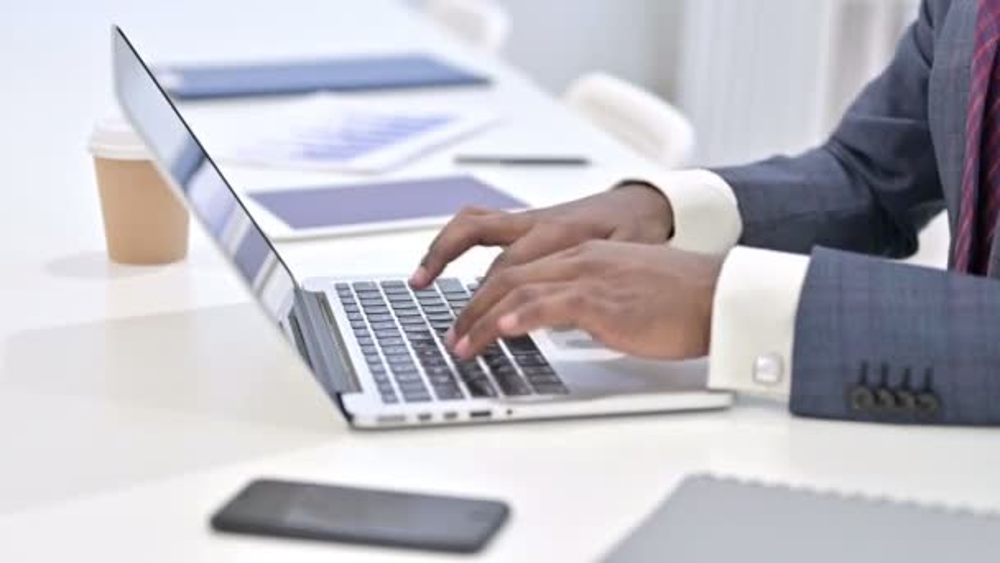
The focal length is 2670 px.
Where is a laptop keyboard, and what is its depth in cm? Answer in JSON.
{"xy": [425, 353], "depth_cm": 137.5}
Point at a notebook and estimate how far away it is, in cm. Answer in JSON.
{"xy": [314, 78], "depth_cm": 231.5}
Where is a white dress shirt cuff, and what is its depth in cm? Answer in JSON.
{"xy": [755, 321], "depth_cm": 133.6}
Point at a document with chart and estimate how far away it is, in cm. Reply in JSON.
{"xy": [349, 134], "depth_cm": 205.0}
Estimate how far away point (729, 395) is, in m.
1.34
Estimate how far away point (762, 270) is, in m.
1.35
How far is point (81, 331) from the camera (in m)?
1.47
